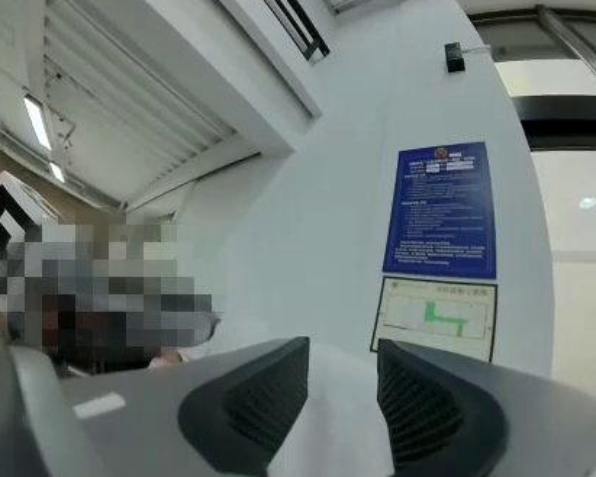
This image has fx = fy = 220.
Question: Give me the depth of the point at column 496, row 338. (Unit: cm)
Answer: ~32.7 cm

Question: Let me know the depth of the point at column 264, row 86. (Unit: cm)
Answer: ~99.2 cm

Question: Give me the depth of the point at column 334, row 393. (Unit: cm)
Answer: ~52.1 cm

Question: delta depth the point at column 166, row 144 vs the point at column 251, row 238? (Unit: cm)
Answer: ~94.7 cm

